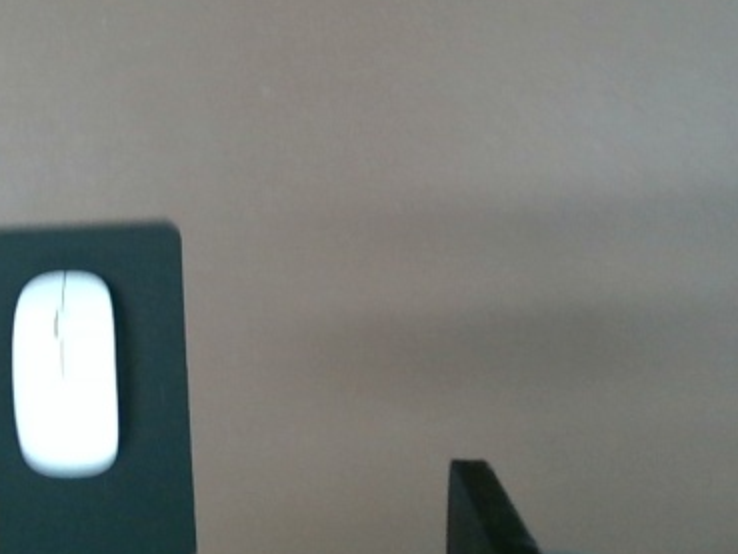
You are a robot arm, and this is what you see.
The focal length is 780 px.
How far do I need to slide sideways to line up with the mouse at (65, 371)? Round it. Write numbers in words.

left eleven centimetres

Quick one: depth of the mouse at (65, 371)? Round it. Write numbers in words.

forty-five centimetres

